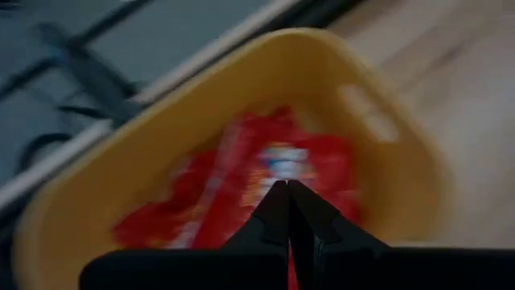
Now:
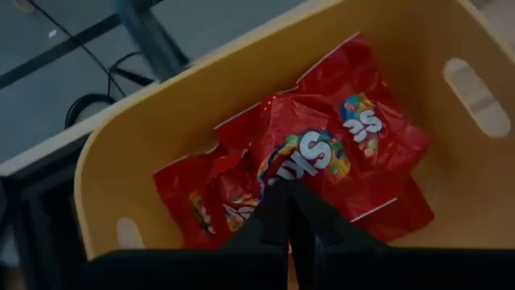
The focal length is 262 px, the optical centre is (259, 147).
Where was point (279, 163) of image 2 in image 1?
moved
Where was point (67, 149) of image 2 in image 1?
[17, 200]
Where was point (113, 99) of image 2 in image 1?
[66, 136]
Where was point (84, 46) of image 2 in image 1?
[27, 86]
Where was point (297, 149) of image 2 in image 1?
moved
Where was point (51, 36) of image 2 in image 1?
out of view
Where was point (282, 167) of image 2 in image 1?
moved
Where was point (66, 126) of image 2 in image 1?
[15, 172]
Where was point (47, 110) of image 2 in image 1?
out of view
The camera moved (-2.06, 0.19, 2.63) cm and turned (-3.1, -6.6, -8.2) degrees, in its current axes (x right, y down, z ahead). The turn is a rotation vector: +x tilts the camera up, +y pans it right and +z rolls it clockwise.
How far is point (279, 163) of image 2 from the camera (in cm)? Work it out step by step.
Match in image 1: it moved, so can't triangulate
Estimated depth ≈ 10.4 cm
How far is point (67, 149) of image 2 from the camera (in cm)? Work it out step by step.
Match in image 1: (17, 200)
Lens distortion: small
Without the rotation = (17, 200) rotated by (3.1, 6.6, 8.2) degrees = (65, 152)
Disparity in y = 152 - 149 = 3 px, too small to triangulate
Estimated depth ≈ 14.3 cm
